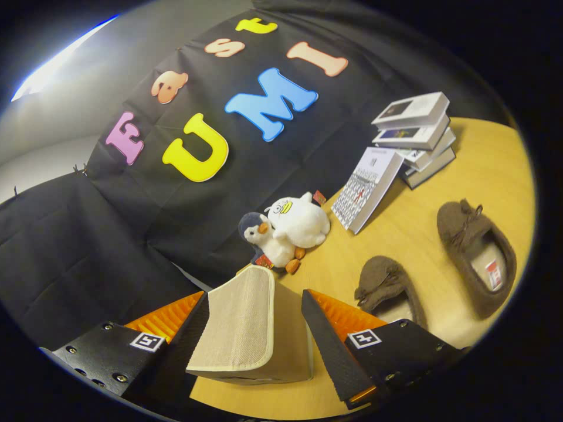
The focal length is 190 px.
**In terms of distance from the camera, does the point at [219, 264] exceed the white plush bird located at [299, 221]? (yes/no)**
yes

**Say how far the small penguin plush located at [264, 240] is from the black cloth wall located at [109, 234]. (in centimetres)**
84.4 centimetres

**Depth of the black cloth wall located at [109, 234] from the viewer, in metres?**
0.692 metres

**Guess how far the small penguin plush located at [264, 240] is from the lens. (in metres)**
0.554 metres

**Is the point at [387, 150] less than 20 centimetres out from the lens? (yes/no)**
no

